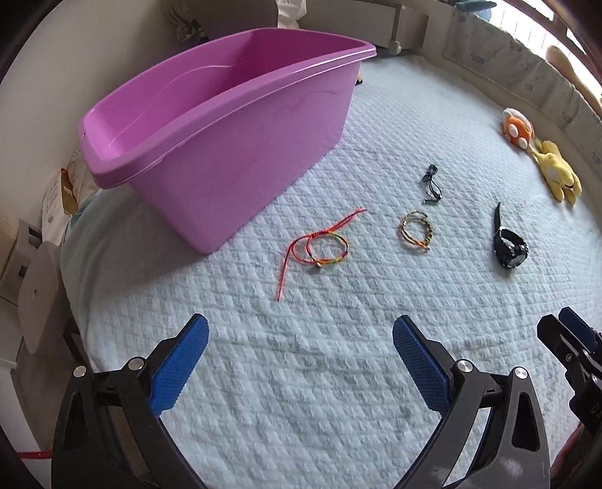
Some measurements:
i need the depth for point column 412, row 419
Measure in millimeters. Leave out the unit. 186
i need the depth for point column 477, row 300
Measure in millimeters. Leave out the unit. 244
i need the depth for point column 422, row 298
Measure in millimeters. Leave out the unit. 249
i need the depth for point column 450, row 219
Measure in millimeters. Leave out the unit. 302
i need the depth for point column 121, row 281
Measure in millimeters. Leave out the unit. 252
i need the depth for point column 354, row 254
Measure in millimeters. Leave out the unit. 275
